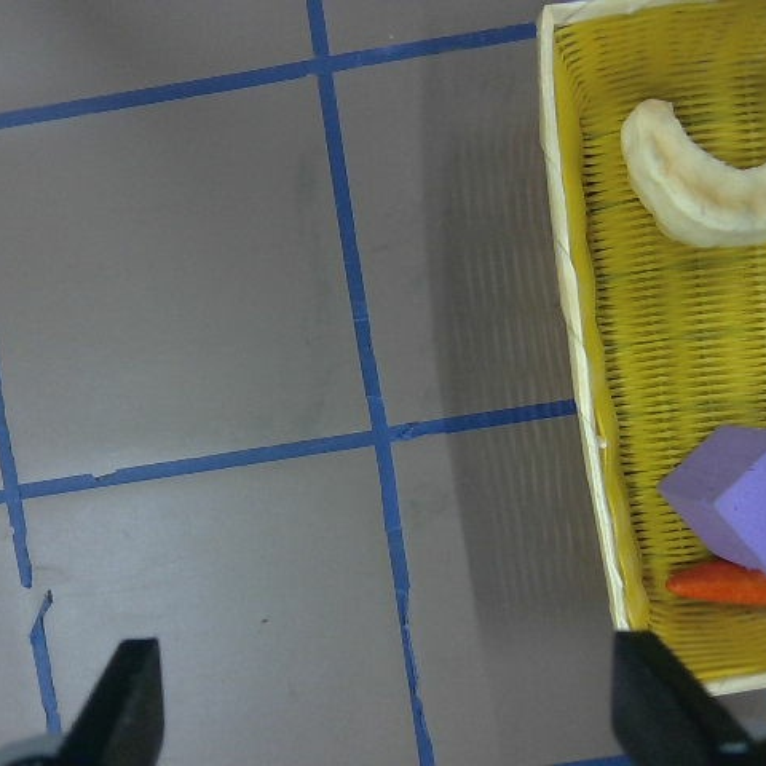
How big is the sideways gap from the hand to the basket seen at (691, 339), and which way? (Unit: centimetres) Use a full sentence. The lateral move that lines the hand up with the basket seen at (691, 339) is 21.3cm right.
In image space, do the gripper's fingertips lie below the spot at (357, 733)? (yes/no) No.
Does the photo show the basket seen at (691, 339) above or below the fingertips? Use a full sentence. In the photo, the basket seen at (691, 339) is above the fingertips.
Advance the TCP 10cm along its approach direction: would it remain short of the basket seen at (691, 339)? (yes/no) yes
